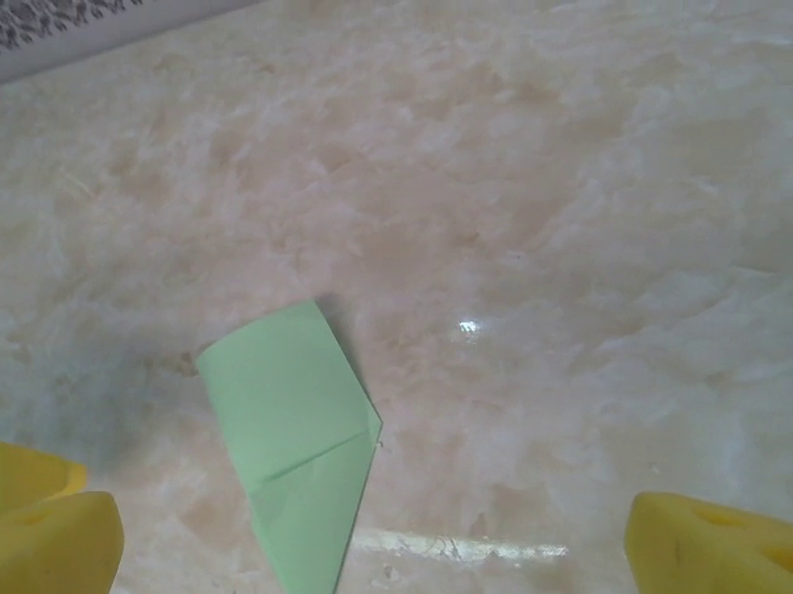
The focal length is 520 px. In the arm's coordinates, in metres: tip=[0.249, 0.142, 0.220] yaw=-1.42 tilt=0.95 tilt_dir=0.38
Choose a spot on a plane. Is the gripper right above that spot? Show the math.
Plane: pixel (295, 448)
Spot straight below the gripper: (496, 558)
Error right in the picture ~ -0.121 m
Error up in the picture ~ 0.068 m
Picture right, in the arm's axes = (cos(yaw), sin(yaw)) = (cos(-1.42), sin(-1.42)) = (0.150, -0.989)
Picture up, in the arm's axes = (-sin(yaw), cos(yaw)) = (0.989, 0.150)
Move = error right * picture right + error up * picture up = -0.121 * (0.150, -0.989) + 0.068 * (0.989, 0.150) = (0.049, 0.130) m
Target = tip + move = (0.249, 0.142) + (0.049, 0.130) = (0.298, 0.272) m
Length of the move = sqrt(0.049**2 + 0.130**2) = 0.139 m
Lined up (within 0.02 m)? 0.139 >= 0.02, so no
